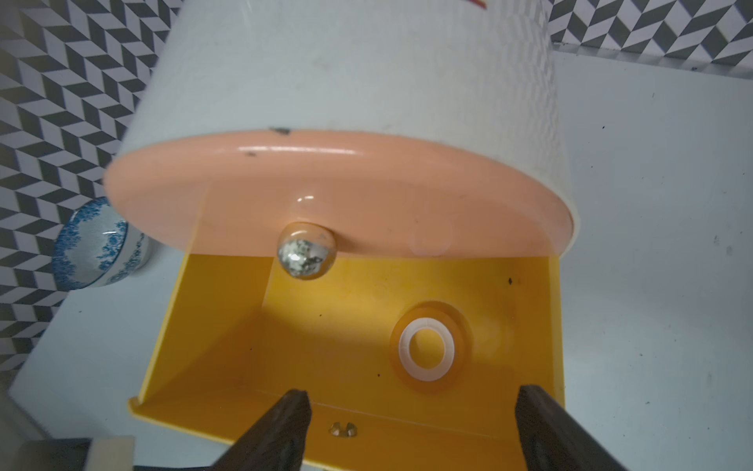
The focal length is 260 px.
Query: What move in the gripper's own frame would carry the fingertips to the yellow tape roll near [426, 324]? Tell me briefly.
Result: Shift 0.020 m right, 0.050 m down and 0.089 m forward.
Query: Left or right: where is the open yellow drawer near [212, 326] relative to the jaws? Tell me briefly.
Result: Left, I think.
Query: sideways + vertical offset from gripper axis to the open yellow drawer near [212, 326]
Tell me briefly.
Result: The gripper should go 0.133 m left and 0.044 m down.
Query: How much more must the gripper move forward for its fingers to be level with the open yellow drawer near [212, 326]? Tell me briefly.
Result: 0.079 m forward.
